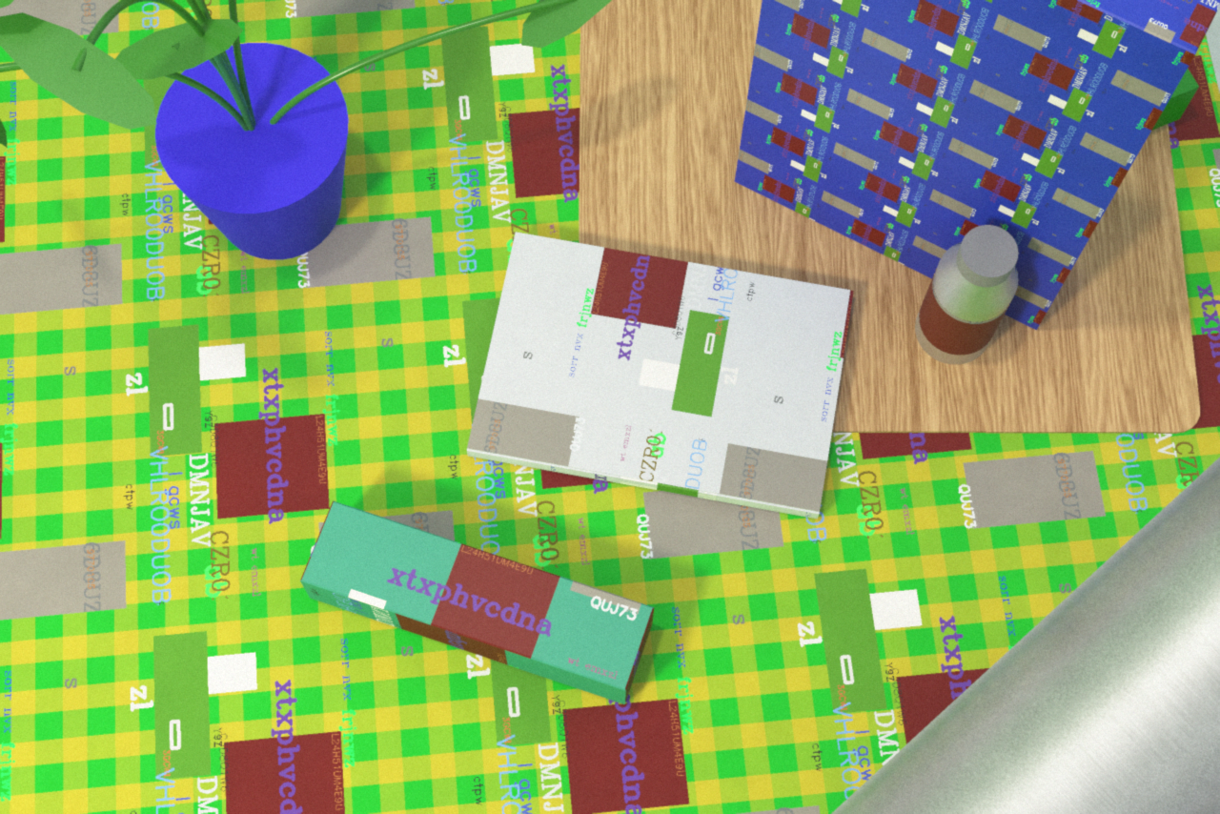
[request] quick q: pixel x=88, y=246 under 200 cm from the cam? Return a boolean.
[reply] True
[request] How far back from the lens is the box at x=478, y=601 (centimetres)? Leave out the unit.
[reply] 100
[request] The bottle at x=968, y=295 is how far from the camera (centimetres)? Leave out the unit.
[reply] 101
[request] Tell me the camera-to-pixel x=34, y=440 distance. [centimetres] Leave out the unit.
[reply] 107
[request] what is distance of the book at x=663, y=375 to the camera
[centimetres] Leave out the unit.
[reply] 107
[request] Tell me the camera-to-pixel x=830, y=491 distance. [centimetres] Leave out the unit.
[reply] 106
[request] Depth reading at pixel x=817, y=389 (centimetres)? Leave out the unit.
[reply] 107
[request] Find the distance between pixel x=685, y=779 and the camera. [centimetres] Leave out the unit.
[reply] 101
